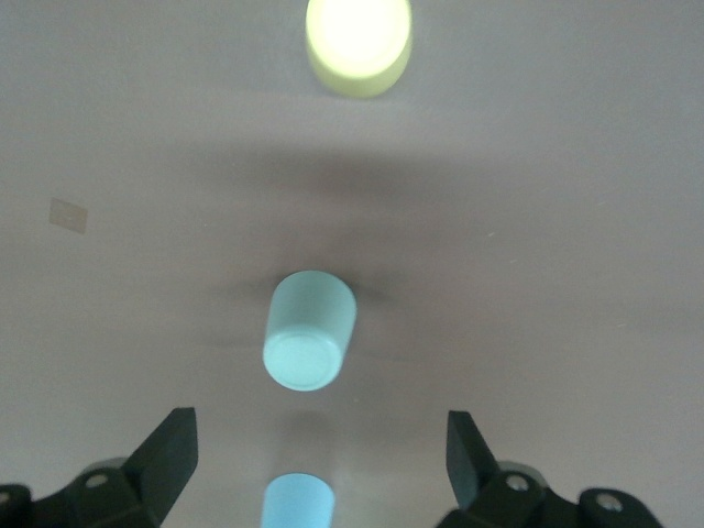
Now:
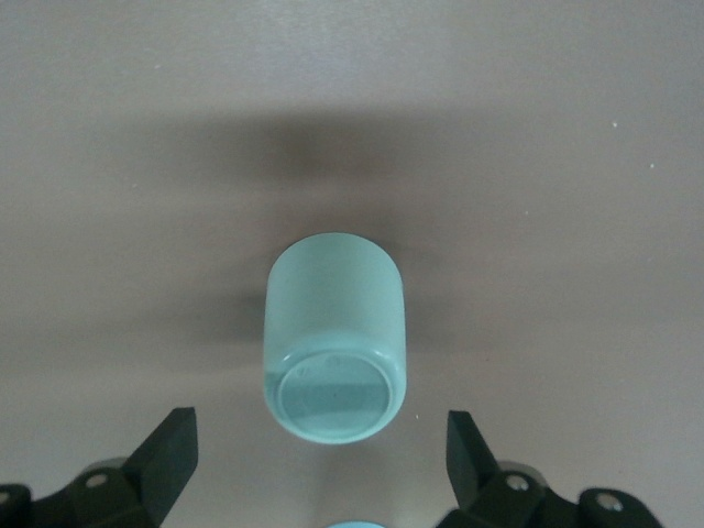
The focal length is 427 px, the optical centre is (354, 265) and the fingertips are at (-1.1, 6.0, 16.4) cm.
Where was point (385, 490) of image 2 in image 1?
[329, 451]
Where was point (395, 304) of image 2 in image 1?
[348, 321]
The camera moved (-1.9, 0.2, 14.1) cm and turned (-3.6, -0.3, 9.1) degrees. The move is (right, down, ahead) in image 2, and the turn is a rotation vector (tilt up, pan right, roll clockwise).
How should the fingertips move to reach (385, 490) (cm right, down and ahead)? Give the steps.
Match in image 1: (329, 451)
Lens distortion: small
With the camera's turn undone = (329, 451) rotated by (3.6, 0.3, -9.1) degrees = (359, 421)
Disparity in y = 421 − 490 = -69 px
Pixels from centre = 421 − 265 = 156 px
Depth = (focal length × move down − pixels from centre × move ahead) / disparity = (427 × 0.2 − 156 × 14.1) / (-69) = (85.4 − 2199.6) / (-69) = -2114.2 / (-69) = 30.6 cm
Right of the camera = (x − centre x) × depth / focal length = (385 − 354) × 30.6 / 427 = 2.2 cm
Down from the camera = (y − centre y) × depth / focal length = (490 − 265) × 30.6 / 427 = 16.1 cm
Offset = (right, down, depth) − fingertips = (2.2, 16.1, 30.6) − (-1.1, 6.0, 16.4) = (3.3, 10.1, 14.2) cm
Between the fingers? no
